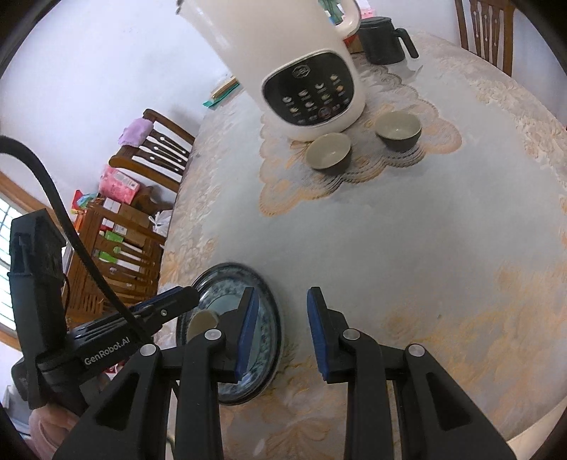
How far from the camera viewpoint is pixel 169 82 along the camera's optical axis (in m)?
0.895

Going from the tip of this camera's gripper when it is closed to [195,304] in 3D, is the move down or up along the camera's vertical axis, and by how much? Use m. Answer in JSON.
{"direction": "down", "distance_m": 0.020}

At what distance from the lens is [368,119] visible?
0.276m

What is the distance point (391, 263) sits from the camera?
18.7 cm

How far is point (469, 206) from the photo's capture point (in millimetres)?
161

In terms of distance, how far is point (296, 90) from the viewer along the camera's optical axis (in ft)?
0.710

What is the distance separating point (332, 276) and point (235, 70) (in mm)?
278

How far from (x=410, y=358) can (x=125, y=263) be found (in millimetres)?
805

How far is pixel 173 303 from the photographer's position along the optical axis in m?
0.148

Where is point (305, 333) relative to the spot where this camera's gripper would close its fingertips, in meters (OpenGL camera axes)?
(0.020, -0.060, -0.073)

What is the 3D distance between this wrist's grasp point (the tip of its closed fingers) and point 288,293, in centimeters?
10.4

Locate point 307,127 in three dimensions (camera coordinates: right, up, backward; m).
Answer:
(0.032, 0.149, -0.269)

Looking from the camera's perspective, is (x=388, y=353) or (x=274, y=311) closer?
(x=388, y=353)

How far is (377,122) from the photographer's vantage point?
0.730 feet

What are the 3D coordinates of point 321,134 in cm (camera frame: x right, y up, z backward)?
(5.3, 14.5, -28.1)

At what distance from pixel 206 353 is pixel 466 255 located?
214 mm

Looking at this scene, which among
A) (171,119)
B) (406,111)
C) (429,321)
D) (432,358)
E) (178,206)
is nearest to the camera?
(432,358)

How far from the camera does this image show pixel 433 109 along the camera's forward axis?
22.2 centimetres

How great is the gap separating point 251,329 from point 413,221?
18.4 cm

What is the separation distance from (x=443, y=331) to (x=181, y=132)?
4.062ft

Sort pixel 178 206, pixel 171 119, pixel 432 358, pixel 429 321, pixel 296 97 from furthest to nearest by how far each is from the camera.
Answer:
pixel 171 119, pixel 178 206, pixel 296 97, pixel 429 321, pixel 432 358

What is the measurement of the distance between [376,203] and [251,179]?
20.9 cm

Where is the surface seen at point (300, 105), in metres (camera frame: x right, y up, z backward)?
(0.020, 0.163, -0.236)

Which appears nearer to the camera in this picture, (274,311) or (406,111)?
(274,311)

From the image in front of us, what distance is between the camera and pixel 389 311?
170 millimetres

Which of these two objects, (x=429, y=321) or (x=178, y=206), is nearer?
(x=429, y=321)

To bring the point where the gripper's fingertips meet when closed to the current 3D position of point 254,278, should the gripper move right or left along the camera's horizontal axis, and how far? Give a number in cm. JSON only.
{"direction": "left", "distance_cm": 3.2}
